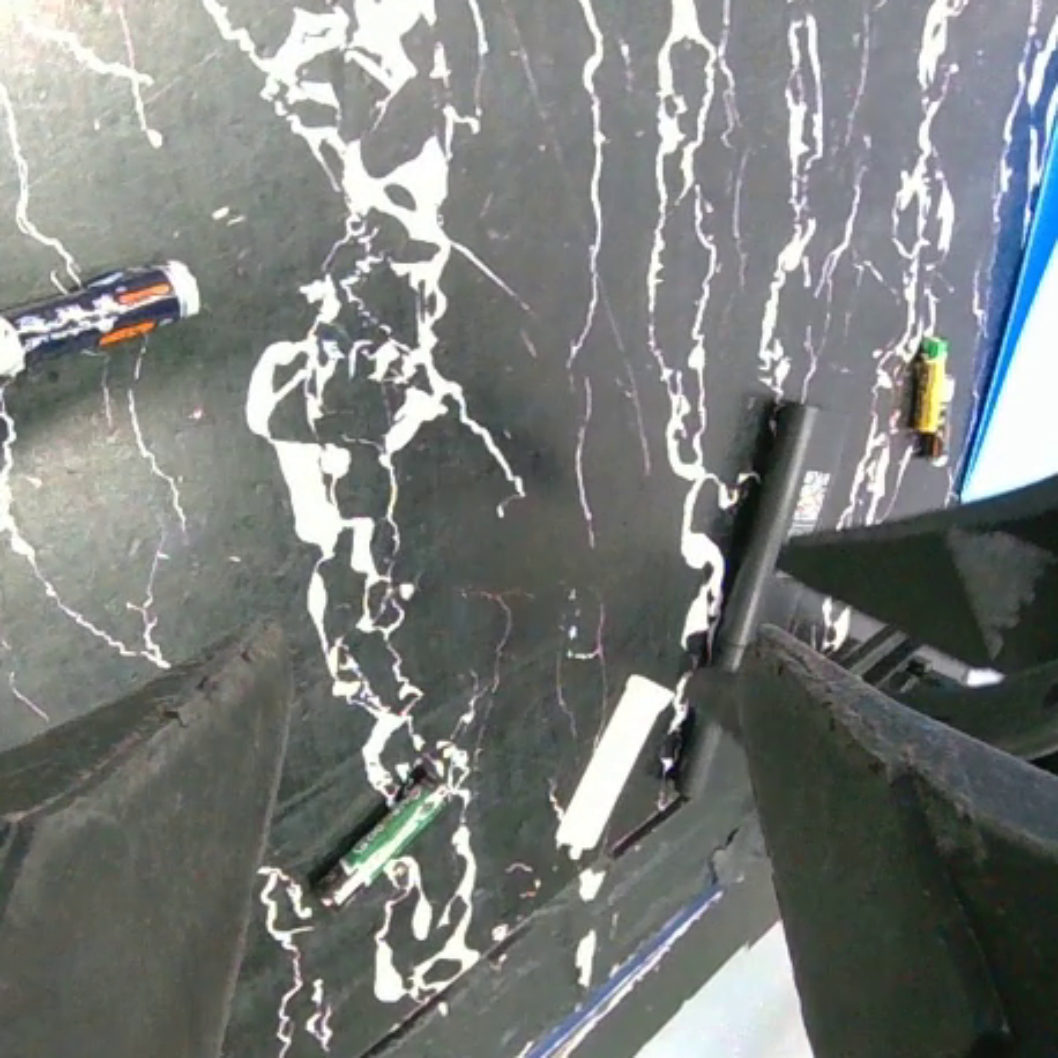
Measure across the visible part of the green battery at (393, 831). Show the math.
Real size ≈ 4.3 cm
Edge pixels: (328, 904), (440, 781)
Apparent size = sqrt((440 - 328)^2 + (904 - 781)^2) = 166 px
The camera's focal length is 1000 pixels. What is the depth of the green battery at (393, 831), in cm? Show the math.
Depth = focal length * real size / apparent size = 1000 * 4.3 / 166 = 25.9 cm
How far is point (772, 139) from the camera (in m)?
0.31
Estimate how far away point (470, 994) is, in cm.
33.5
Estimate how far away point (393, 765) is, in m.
0.27
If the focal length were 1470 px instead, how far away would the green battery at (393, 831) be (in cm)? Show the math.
Depth = focal length * real size / apparent size = 1470 * 4.3 / 166 = 38.1 cm
